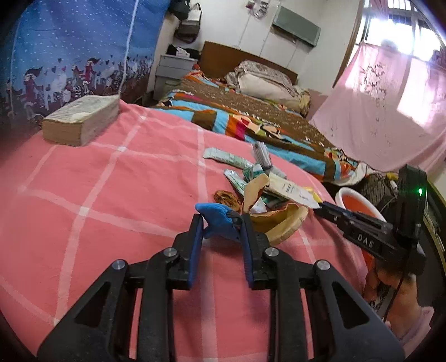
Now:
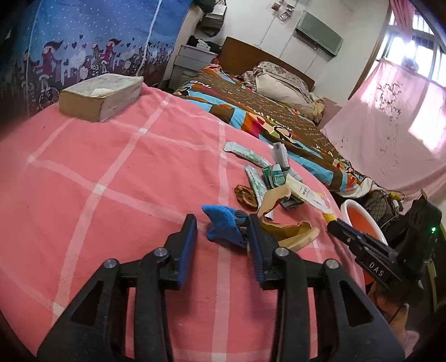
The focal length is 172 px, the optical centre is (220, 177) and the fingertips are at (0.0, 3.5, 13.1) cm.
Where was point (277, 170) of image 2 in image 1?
[257, 170]
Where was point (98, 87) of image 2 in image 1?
[77, 112]
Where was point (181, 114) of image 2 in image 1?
[159, 126]
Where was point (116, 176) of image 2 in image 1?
[99, 196]
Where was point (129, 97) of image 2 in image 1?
[107, 117]
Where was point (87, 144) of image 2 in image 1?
[70, 169]
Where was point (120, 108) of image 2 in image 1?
[100, 129]
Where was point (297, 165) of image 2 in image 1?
[283, 161]
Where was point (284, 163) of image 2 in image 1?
[265, 162]
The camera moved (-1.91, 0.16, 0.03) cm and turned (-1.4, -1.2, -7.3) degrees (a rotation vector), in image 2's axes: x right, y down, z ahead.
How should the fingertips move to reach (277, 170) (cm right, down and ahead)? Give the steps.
Same point in image 1: (257, 170)
Lens distortion: too large to triangulate
Depth: about 20.3 cm
Right of the camera: about 7.0 cm
Down from the camera: about -0.8 cm
From the fingertips = (right, down, depth) - fingertips = (7.0, -0.8, 20.3) - (0.0, 3.5, 13.1) = (7.0, -4.3, 7.2) cm
Between the fingers? no
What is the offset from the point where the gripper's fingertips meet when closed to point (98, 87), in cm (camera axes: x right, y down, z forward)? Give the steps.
Same point in image 1: (77, 112)
Lens distortion: too large to triangulate
Depth: about 16.9 cm
Right of the camera: about -16.9 cm
Down from the camera: about -12.6 cm
From the fingertips = (right, down, depth) - fingertips = (-16.9, -12.6, 16.9) - (0.0, 3.5, 13.1) = (-16.9, -16.1, 3.8) cm
Between the fingers? no
